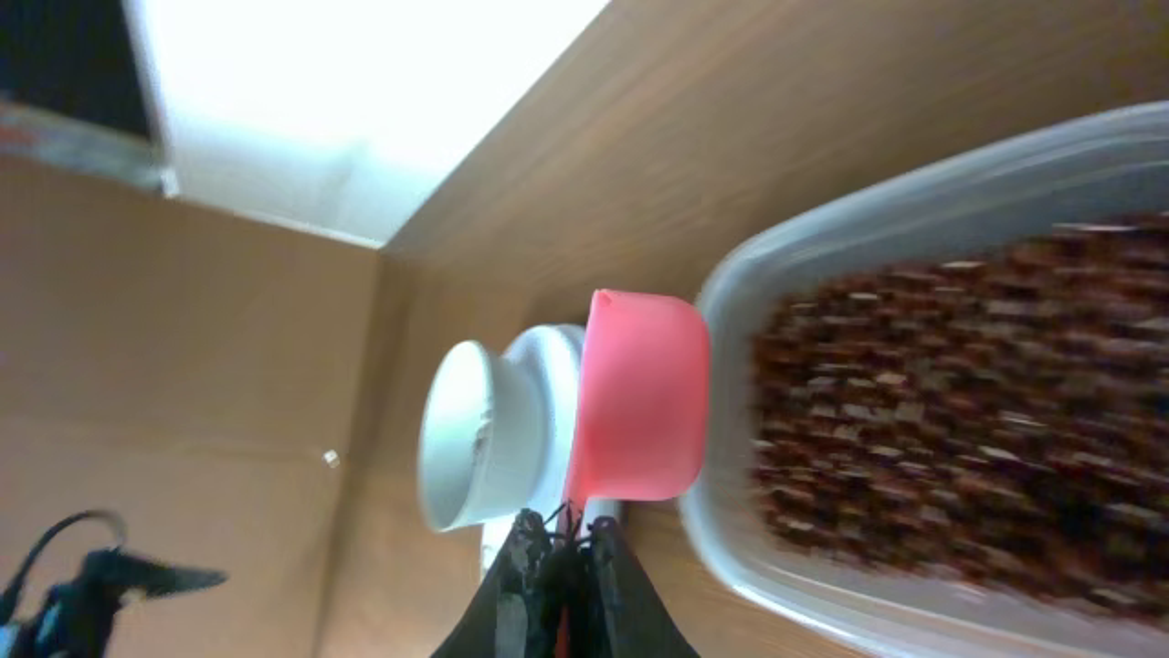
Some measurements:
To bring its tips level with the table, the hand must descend 16.4 cm.
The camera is 21.7 cm above the table.
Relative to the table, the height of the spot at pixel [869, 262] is 5.5 cm.
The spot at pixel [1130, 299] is 4.8 cm above the table.
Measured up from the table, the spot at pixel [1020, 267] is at 4.9 cm.
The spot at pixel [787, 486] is 5.2 cm above the table.
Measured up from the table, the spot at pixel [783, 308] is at 5.6 cm.
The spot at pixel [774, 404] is 5.3 cm above the table.
